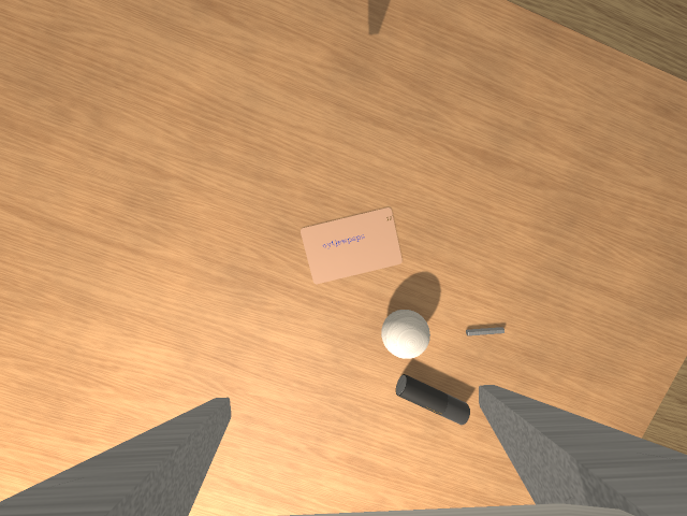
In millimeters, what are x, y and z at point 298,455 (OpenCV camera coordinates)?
(-46, 203, 301)

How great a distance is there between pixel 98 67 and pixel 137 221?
0.429ft

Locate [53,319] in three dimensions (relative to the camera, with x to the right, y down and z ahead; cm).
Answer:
(-27.3, 5.8, 27.4)

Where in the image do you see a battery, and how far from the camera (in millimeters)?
(433, 399), 274 millimeters

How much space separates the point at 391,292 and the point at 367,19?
0.779 feet

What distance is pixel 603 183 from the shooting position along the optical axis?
27.1cm

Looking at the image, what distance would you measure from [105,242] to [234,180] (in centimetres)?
13.1

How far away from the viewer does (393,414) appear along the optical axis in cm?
29.7

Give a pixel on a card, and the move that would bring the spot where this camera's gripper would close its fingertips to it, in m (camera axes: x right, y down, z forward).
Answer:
(351, 245), offset (0.003, -0.069, 0.154)

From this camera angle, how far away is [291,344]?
0.932 feet

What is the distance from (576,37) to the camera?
25.3 centimetres

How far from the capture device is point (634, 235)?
278 millimetres

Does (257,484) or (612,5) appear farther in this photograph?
(612,5)

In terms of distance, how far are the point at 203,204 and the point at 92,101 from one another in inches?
4.85

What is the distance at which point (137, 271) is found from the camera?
10.64 inches

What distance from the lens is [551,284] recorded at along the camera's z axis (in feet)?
0.927

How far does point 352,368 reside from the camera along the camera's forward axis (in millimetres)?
289

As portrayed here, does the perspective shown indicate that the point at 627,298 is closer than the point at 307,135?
No

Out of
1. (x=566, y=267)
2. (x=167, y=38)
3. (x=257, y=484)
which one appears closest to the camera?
(x=167, y=38)

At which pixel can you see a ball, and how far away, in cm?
(405,333), 24.3 cm
